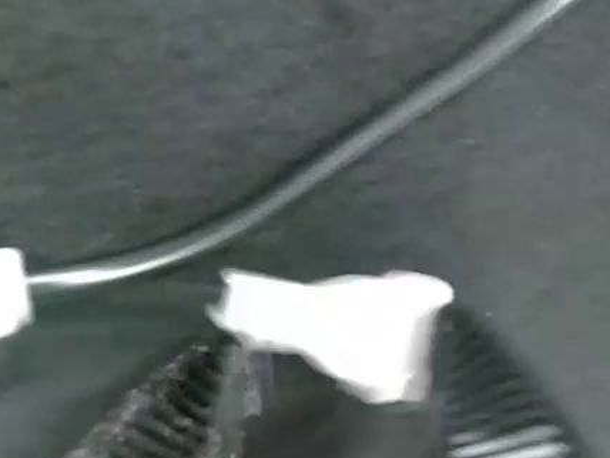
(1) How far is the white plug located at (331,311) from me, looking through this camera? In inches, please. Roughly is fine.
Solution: 4 in
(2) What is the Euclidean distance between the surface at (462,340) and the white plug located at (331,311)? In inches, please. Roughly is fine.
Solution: 1 in
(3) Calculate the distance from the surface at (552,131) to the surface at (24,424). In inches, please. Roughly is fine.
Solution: 4 in
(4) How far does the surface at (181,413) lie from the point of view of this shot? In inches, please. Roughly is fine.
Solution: 4 in
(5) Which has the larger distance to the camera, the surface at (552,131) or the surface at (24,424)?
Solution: the surface at (552,131)
